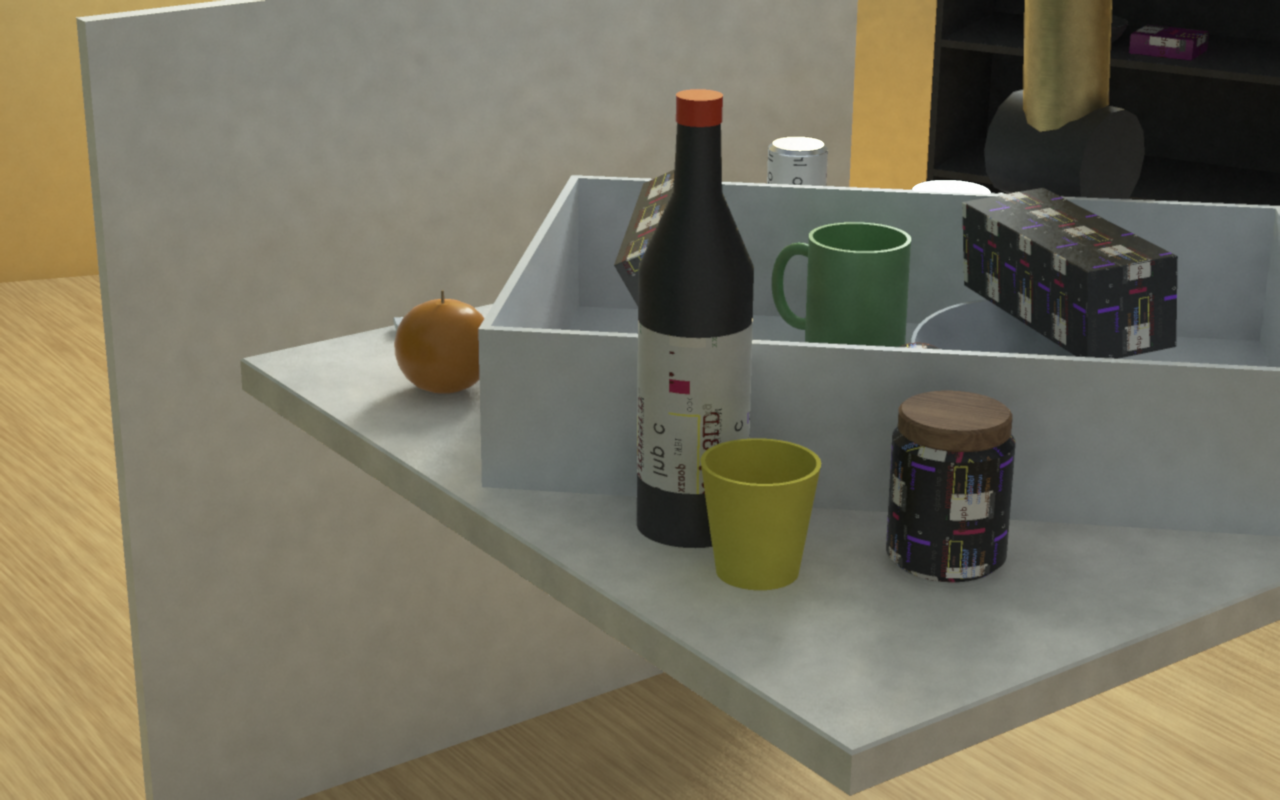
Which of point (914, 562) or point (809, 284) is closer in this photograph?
point (914, 562)

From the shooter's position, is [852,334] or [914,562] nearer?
[914,562]

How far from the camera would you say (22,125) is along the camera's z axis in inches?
148.15

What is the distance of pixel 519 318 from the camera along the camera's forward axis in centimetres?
160.6

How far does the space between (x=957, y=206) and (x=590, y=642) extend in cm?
83.4

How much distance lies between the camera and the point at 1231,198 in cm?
300.6

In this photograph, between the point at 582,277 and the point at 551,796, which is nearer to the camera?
the point at 582,277

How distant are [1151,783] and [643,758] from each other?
1.799 ft

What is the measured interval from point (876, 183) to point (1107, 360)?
113.56 inches

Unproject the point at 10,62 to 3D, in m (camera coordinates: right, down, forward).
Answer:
(-1.091, -0.585, 3.719)

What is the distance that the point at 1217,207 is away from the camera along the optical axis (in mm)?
1787

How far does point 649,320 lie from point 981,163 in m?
1.862

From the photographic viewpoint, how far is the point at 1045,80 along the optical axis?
1840 millimetres

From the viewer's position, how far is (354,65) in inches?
80.31

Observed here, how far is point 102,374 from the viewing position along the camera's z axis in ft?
11.244

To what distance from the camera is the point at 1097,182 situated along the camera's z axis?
1.854 metres

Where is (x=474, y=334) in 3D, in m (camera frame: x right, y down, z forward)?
(-0.129, -0.051, 1.672)
